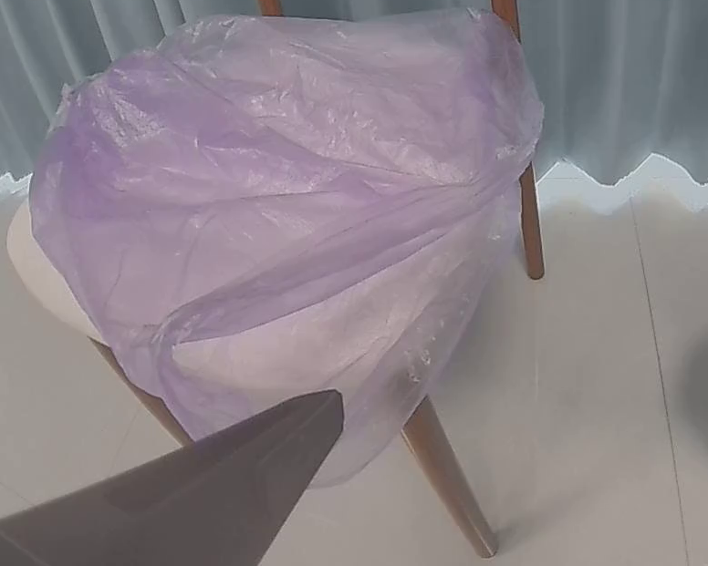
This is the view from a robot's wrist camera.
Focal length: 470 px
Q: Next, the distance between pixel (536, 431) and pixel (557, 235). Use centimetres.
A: ~38.4 cm
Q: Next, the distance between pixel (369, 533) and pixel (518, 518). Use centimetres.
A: ~18.0 cm
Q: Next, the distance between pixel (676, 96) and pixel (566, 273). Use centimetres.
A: ~37.5 cm
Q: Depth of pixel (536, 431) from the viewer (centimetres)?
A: About 59.8 cm from the camera.
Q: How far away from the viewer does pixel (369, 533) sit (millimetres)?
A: Roughly 585 mm.
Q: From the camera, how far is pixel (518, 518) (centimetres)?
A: The camera is 53.5 cm from pixel (518, 518).
